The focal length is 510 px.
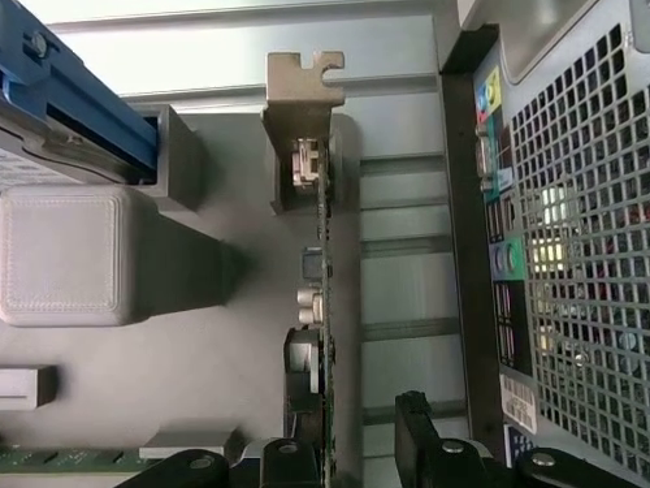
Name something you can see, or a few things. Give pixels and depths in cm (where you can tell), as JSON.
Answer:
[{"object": "gpu", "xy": [324, 276]}, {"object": "grey holder", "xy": [172, 266], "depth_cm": 13.7}]

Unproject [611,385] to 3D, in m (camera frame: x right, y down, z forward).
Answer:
(0.078, 0.039, 0.136)

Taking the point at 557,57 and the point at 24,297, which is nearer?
the point at 24,297

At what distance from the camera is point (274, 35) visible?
257 millimetres

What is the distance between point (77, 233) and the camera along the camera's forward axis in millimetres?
102

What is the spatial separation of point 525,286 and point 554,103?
0.07 metres

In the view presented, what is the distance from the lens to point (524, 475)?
96mm

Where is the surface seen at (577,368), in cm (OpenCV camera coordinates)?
(7.8, 3.9, 15.4)

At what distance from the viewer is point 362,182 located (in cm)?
25.1

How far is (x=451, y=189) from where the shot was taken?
23.1 cm

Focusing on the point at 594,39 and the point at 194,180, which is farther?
the point at 194,180

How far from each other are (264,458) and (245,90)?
19.6 centimetres

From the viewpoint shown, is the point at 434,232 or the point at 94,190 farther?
the point at 434,232

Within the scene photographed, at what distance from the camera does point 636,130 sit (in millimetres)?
116

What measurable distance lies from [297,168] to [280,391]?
111mm

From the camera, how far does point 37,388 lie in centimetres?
22.5

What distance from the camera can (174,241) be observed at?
5.46 inches

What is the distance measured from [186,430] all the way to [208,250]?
91mm
